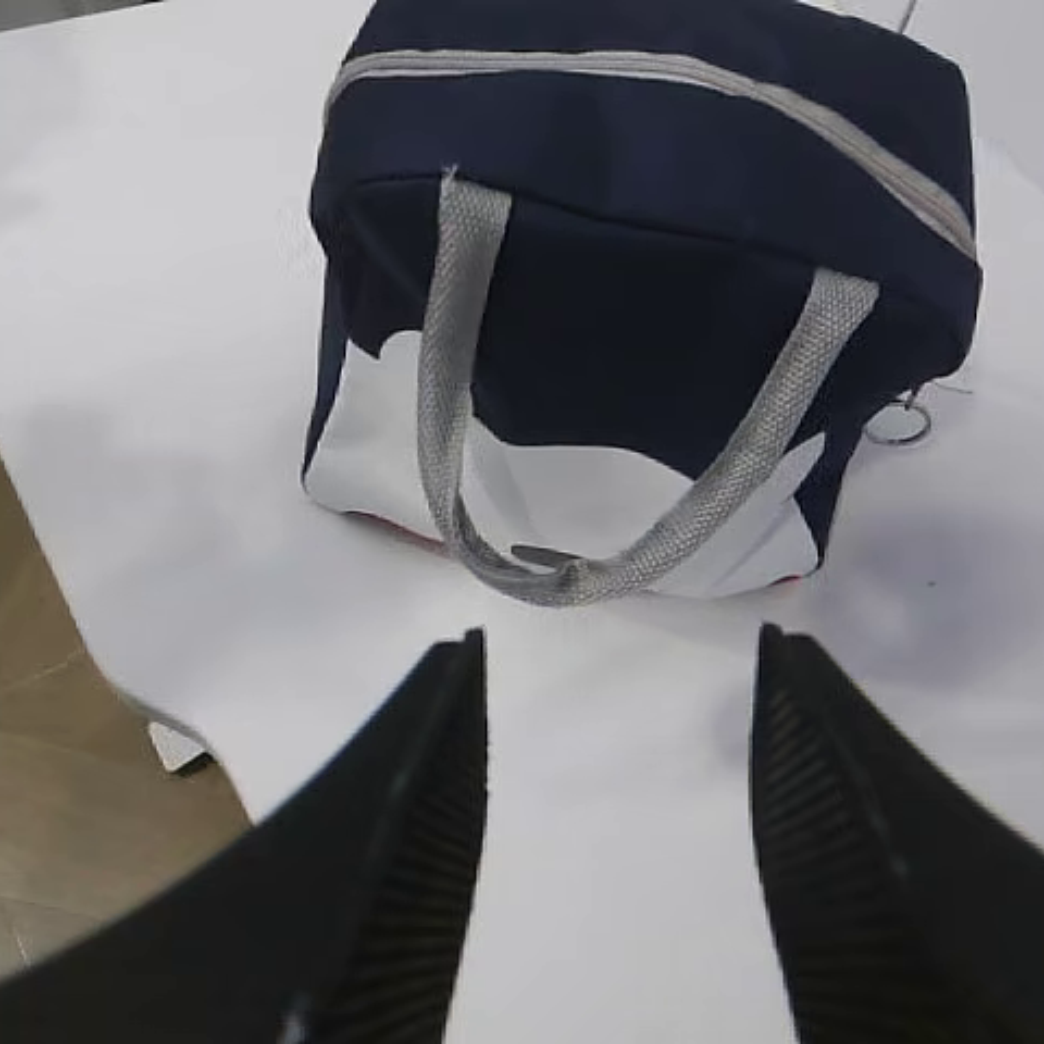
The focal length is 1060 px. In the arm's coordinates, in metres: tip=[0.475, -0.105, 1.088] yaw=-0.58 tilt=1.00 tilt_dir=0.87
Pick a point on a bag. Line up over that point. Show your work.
Bag: pixel (625, 512)
Spot straight below the gripper: (455, 1015)
Error right in the image: about 0.046 m
Error up in the image: about 0.157 m
Image right, in the arm's axes = (cos(yaw), sin(yaw)) = (cos(-0.58), sin(-0.58)) = (0.836, -0.548)
Image up, in the arm's axes = (-sin(yaw), cos(yaw)) = (0.548, 0.836)
Move = error right * image right + error up * image up = 0.046 * (0.836, -0.548) + 0.157 * (0.548, 0.836) = (0.124, 0.106) m
Goal = tip + move = (0.475, -0.105) + (0.124, 0.106) = (0.599, 0.001) m
Length of the move = sqrt(0.124^2 + 0.106^2) = 0.163 m
Lined up already (within 0.02 m)? 0.163 >= 0.02, so no
